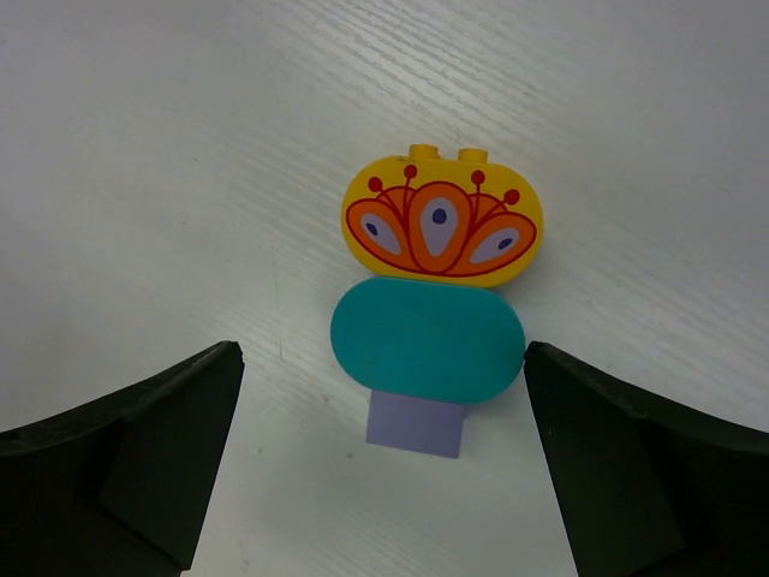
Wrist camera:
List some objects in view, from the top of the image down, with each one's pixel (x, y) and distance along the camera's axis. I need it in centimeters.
yellow toy block: [470, 220], 14.5 cm
purple toy block: [395, 421], 15.7 cm

